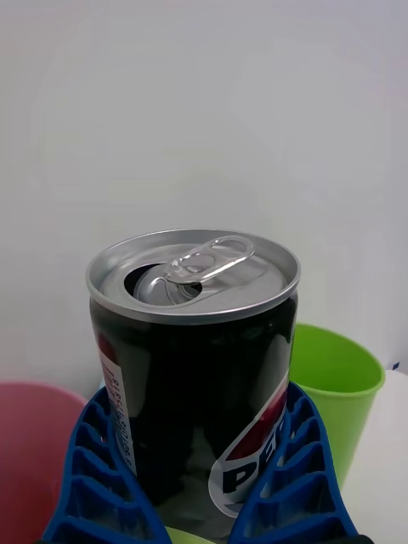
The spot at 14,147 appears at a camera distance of 0.25 m.
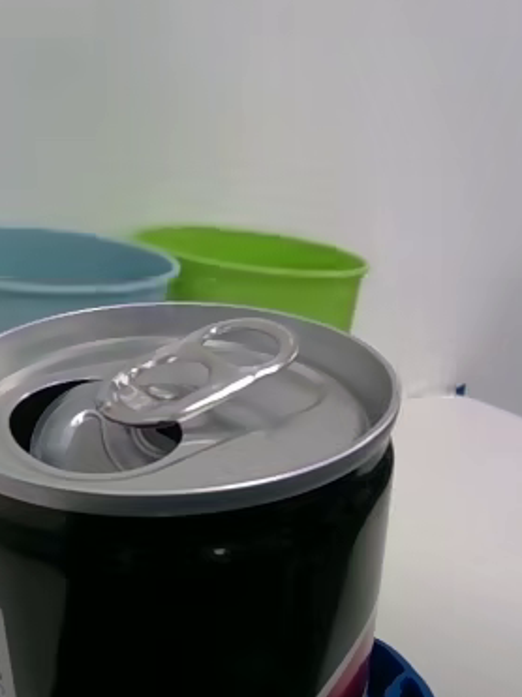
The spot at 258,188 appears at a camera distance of 0.63 m.
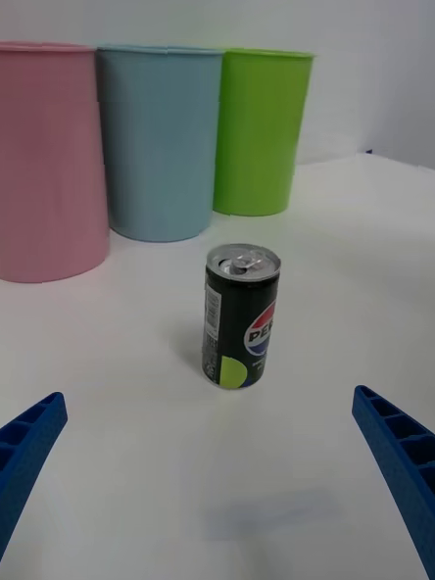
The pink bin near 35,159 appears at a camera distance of 0.36 m.
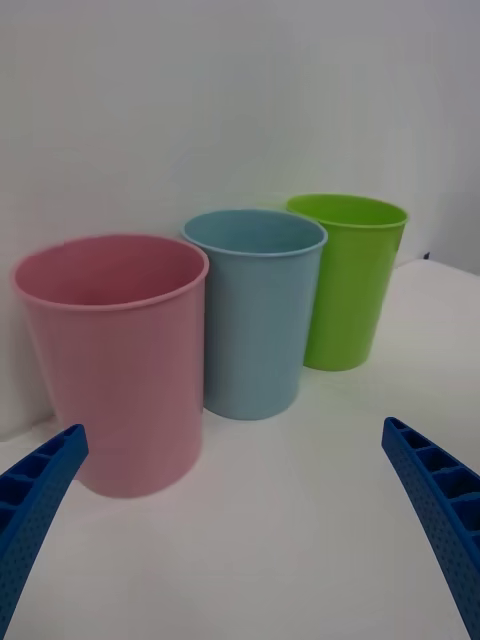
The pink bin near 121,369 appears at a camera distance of 0.31 m.
